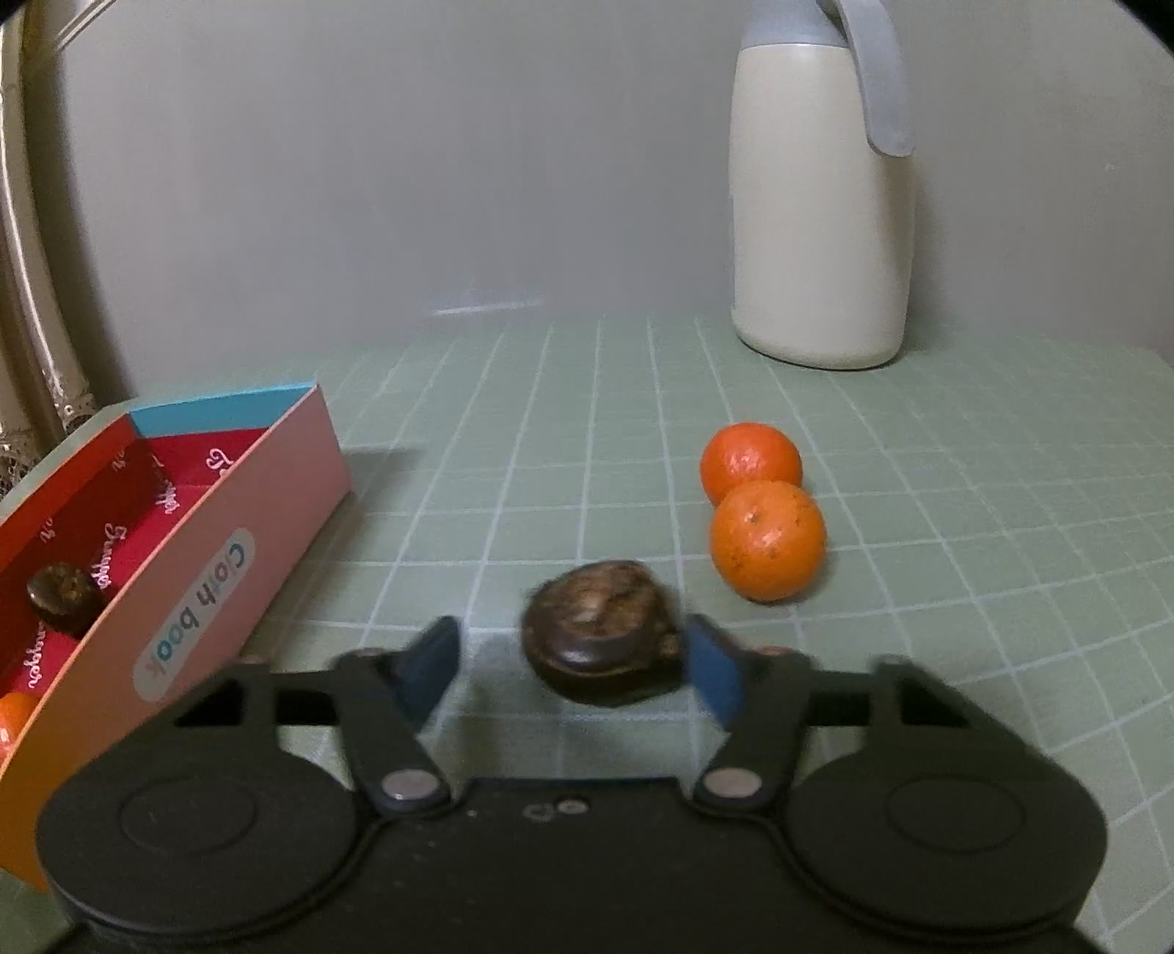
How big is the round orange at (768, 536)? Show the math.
Physical size ≈ 3.9 cm
Endpoints: (768, 481), (768, 602)
Size in pixels = 602 - 481 = 121 px
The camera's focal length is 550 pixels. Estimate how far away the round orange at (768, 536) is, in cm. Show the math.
Depth = focal length × physical size / size in pixels = 550 × 3.9 / 121 = 17.7 cm
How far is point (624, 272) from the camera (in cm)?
44.1
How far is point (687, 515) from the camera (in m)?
0.228
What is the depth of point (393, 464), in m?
0.288
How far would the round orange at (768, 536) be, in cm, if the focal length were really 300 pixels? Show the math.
Depth = focal length × physical size / size in pixels = 300 × 3.9 / 121 = 9.7 cm
